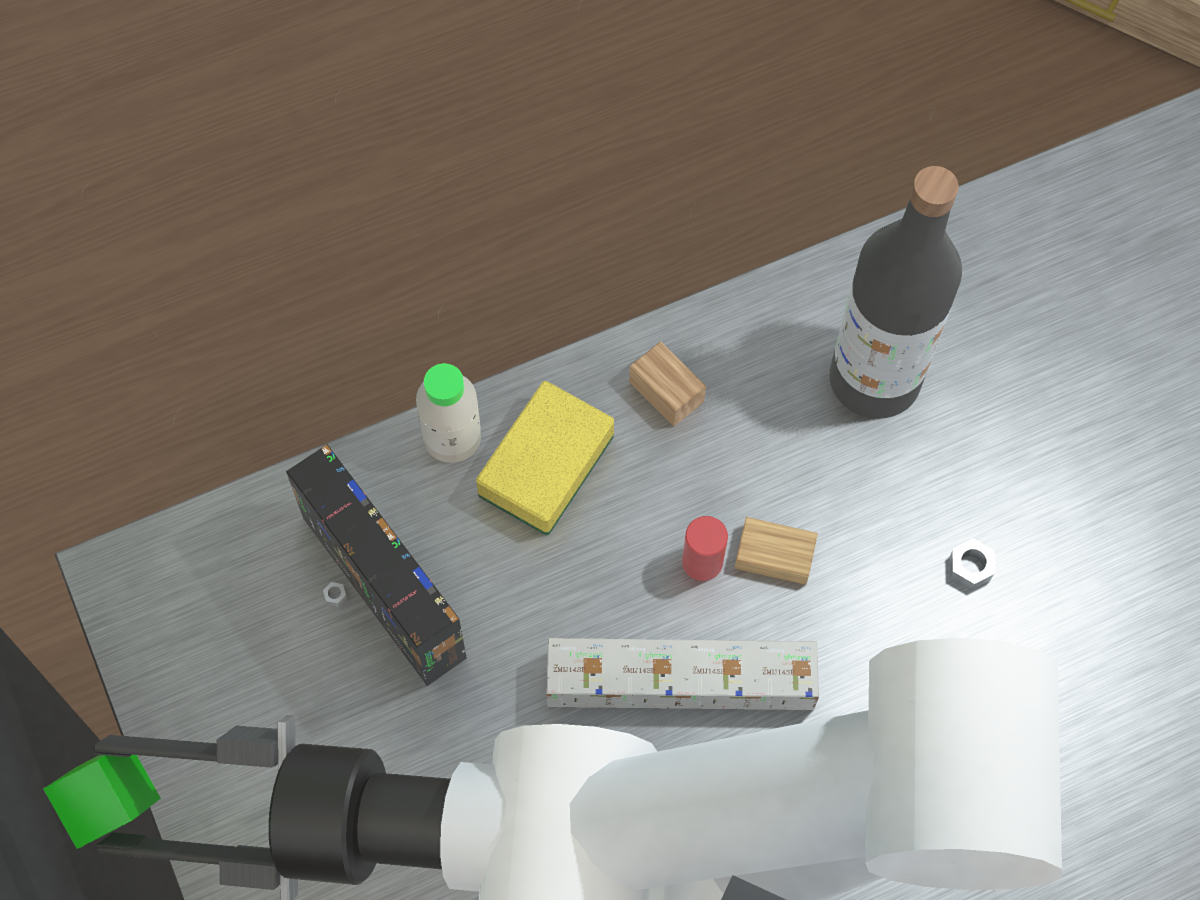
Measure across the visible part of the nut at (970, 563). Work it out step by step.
True span ≈ 3.7 cm
Opposite edges: (951, 552), (992, 576)
Apparent span = sqrt((992 - 951)^2 + (576 - 552)^2) = 48 px
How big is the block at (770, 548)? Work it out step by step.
True span ≈ 5.7 cm
Opposite edges: (740, 542), (812, 558)
Apparent span = sqrt((812 - 740)^2 + (558 - 542)^2) = 74 px
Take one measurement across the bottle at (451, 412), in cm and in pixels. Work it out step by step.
True span ≈ 4.5 cm
Opposite edges: (419, 417), (477, 408)
Apparent span = sqrt((477 - 419)^2 + (417 - 408)^2) = 59 px
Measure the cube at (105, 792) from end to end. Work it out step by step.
True span ≈ 6.0 cm
Opposite edges: (60, 818), (145, 770)
Apparent span = sqrt((145 - 60)^2 + (818 - 770)^2) = 98 px
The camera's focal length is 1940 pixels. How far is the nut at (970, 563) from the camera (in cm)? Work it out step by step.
Depth = focal length * true span / apparent span = 1940 * 3.7 / 48 = 149.5 cm
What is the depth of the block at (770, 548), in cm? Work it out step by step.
Depth = focal length * true span / apparent span = 1940 * 5.7 / 74 = 149.4 cm
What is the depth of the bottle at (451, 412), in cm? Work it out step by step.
Depth = focal length * true span / apparent span = 1940 * 4.5 / 59 = 148.0 cm
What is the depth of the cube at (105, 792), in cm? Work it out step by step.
Depth = focal length * true span / apparent span = 1940 * 6.0 / 98 = 118.8 cm
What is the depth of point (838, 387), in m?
1.57
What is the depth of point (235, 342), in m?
2.40
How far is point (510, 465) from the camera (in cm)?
152.2
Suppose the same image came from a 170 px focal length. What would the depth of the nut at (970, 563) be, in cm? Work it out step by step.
Depth = focal length * true span / apparent span = 170 * 3.7 / 48 = 13.1 cm
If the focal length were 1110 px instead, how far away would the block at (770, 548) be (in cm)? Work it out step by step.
Depth = focal length * true span / apparent span = 1110 * 5.7 / 74 = 85.5 cm
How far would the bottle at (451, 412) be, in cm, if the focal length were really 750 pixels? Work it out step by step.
Depth = focal length * true span / apparent span = 750 * 4.5 / 59 = 57.2 cm
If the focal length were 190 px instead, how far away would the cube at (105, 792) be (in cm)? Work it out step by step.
Depth = focal length * true span / apparent span = 190 * 6.0 / 98 = 11.6 cm
